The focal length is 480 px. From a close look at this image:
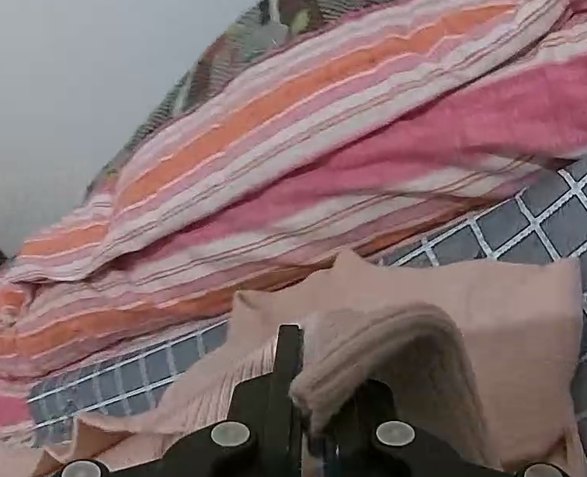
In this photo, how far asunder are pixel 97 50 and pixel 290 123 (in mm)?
481

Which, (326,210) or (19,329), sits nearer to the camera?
(326,210)

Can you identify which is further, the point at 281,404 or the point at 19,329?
the point at 19,329

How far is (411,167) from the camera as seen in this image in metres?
0.378

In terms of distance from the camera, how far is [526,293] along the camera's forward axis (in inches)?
10.87

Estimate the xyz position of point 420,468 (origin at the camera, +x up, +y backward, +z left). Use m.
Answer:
(-0.039, -0.072, -0.021)

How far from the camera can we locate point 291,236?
0.443m

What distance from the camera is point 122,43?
681mm

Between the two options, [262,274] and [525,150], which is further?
[262,274]

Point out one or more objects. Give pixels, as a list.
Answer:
- sweater (497,318)

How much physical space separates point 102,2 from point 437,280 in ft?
2.112

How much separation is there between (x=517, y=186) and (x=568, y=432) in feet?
0.686

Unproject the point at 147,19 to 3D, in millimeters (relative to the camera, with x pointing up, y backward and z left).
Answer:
(324, -641, 222)

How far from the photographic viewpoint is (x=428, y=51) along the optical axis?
0.363 meters

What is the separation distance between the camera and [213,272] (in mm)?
489

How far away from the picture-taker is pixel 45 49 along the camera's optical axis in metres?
0.728

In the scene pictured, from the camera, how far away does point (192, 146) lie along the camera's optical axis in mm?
485

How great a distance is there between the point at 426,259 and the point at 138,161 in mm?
356
